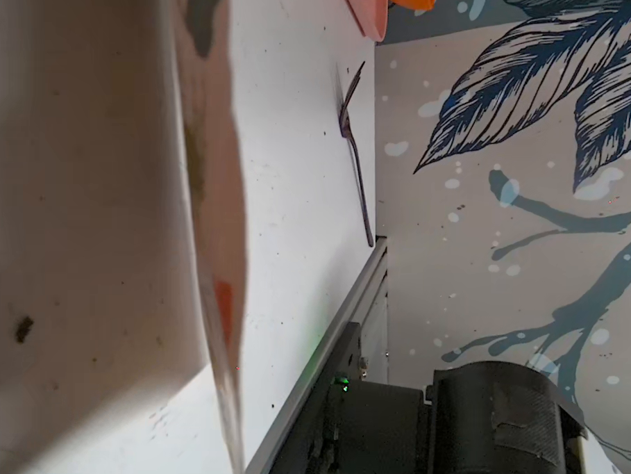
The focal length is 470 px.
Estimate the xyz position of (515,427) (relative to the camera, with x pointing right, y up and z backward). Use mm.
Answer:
(105, -98, -273)

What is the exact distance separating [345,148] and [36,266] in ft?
1.043

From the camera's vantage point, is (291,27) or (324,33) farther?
(324,33)

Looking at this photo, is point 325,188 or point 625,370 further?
point 625,370

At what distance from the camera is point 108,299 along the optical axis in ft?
0.401

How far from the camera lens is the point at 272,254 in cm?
24.4

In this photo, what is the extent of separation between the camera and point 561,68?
542mm

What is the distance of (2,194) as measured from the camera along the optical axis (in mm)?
90

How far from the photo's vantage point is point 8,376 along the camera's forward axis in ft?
0.302

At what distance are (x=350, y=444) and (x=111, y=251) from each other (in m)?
0.238

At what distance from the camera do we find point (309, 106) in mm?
298

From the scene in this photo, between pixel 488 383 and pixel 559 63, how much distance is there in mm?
379

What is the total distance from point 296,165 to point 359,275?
22.4 cm

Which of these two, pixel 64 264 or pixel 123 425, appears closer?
pixel 64 264

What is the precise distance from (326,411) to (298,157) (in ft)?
0.515

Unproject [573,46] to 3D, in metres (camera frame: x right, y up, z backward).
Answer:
(0.253, 0.180, -0.535)

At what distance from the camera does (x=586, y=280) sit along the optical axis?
586 mm

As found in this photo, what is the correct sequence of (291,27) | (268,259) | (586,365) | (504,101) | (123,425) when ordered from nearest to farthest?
(123,425) < (268,259) < (291,27) < (504,101) < (586,365)

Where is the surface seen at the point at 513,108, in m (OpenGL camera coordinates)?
(0.208, 0.130, -0.563)

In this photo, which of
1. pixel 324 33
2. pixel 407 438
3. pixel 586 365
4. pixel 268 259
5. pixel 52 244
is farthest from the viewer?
pixel 586 365

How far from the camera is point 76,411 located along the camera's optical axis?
11.1 cm

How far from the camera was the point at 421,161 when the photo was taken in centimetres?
60.2

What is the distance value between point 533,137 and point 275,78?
1.349 ft
